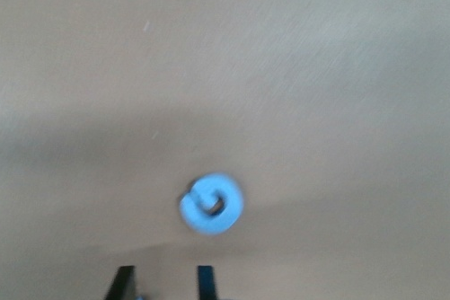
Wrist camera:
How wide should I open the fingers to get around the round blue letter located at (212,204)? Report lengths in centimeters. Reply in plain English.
The width of the round blue letter located at (212,204) is 3.5 centimeters.

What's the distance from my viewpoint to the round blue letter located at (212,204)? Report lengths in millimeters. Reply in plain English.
The camera sees the round blue letter located at (212,204) at a depth of 191 millimeters.

